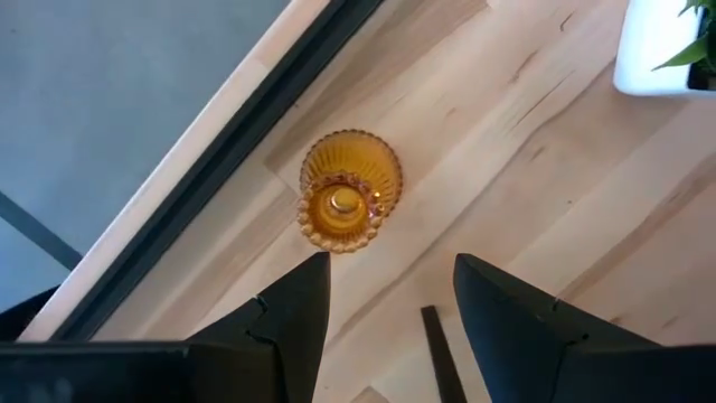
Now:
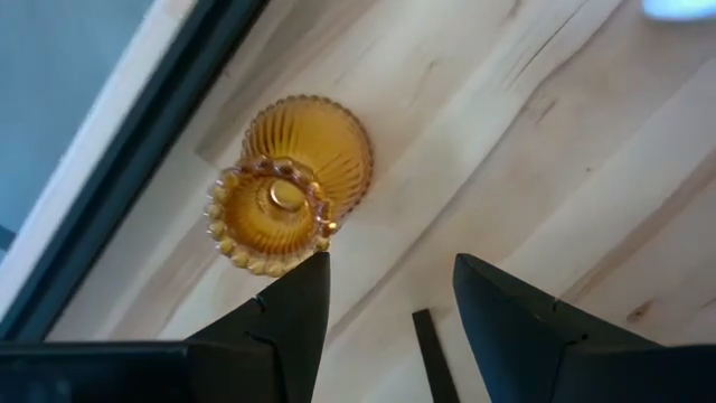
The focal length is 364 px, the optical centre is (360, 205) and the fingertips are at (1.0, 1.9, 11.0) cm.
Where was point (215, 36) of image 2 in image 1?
[293, 81]
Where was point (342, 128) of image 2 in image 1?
[383, 155]
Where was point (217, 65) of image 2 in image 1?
[293, 99]
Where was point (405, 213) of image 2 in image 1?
[420, 226]
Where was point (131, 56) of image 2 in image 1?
[229, 89]
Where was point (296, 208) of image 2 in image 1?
[352, 209]
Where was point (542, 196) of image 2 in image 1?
[532, 220]
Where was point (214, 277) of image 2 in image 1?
[263, 263]
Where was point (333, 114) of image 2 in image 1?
[376, 145]
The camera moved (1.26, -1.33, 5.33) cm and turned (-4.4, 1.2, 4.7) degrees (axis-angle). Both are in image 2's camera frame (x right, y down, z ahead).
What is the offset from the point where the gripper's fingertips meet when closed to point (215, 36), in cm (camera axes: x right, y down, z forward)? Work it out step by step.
Match in image 1: (293, 81)
Lens distortion: small
Without the rotation = (293, 81) rotated by (4.4, -1.2, -4.7) degrees = (272, 55)
Disparity in x = 272 - 215 = 57 px
Pixels from centre = 272 - 360 = -88 px
Depth = (focal length · move right - pixels from centre · move ahead) / disparity = (364 · 1.26 - (-88) · 5.33) / 57 = (458.64 - (-469.04)) / 57 = 927.68 / 57 = 16.3 cm
Right of the camera ≈ -6.6 cm
Down from the camera ≈ -7.7 cm
From the fingertips = (right, down, depth) - fingertips = (-6.6, -7.7, 16.3) - (1.0, 1.9, 11.0) = (-7.6, -9.6, 5.3) cm
Would closing now pinch that exact spot? no
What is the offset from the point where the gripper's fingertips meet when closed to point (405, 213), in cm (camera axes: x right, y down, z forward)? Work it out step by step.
Match in image 1: (420, 226)
Lens distortion: small
Without the rotation = (420, 226) rotated by (4.4, -1.2, -4.7) degrees = (413, 193)
Disparity in y = 193 - 213 = -20 px
Pixels from centre = 193 - 205 = -12 px
Depth = (focal length · move down - pixels from centre · move ahead) / disparity = (364 · (-1.33) - (-12) · 5.33) / (-20) = (-484.12 - (-63.96)) / (-20) = -420.16 / (-20) = 21.0 cm
Right of the camera = (x - centre x) · depth / focal length = (405 - 360) · 21.0 / 364 = 2.6 cm
Down from the camera = (y - centre y) · depth / focal length = (213 - 205) · 21.0 / 364 = 0.5 cm
From the fingertips = (right, down, depth) - fingertips = (2.6, 0.5, 21.0) - (1.0, 1.9, 11.0) = (1.6, -1.4, 10.0) cm
Would closing now pinch that exact spot? no
